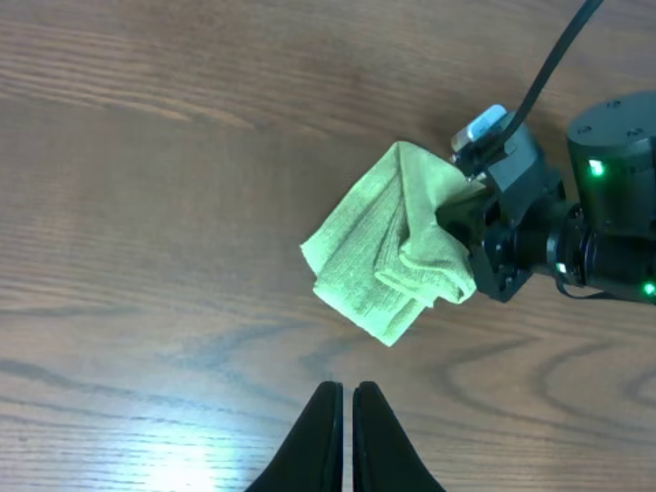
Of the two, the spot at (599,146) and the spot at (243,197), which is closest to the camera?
the spot at (599,146)
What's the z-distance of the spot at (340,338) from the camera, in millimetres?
about 394 millimeters
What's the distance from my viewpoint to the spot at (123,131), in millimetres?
about 419 millimeters
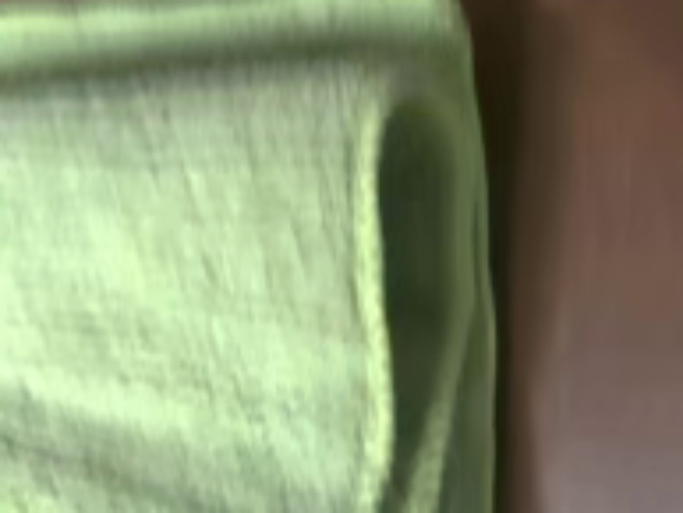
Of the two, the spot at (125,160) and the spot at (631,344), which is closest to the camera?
the spot at (631,344)
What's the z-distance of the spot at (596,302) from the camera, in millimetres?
about 162 millimeters
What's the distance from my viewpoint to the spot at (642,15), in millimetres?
about 160 millimeters
